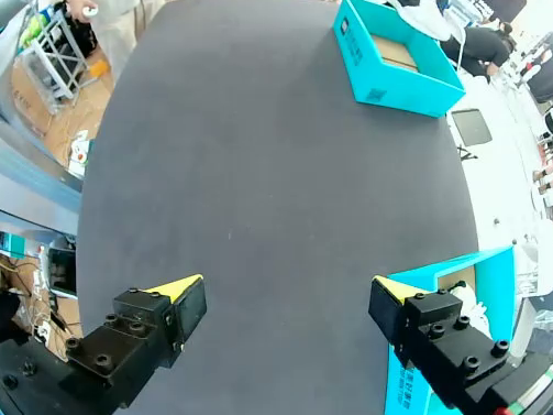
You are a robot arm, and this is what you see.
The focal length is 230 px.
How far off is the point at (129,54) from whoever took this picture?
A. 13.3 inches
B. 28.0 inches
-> B. 28.0 inches
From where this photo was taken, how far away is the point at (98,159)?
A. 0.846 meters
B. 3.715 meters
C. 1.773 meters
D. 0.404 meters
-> D. 0.404 meters
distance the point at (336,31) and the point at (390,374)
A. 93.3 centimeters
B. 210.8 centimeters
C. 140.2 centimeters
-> A. 93.3 centimeters
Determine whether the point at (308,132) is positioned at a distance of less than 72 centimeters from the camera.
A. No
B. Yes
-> B. Yes
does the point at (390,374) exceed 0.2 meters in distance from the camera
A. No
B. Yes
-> B. Yes
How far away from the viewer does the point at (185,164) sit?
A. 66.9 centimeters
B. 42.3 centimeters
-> B. 42.3 centimeters
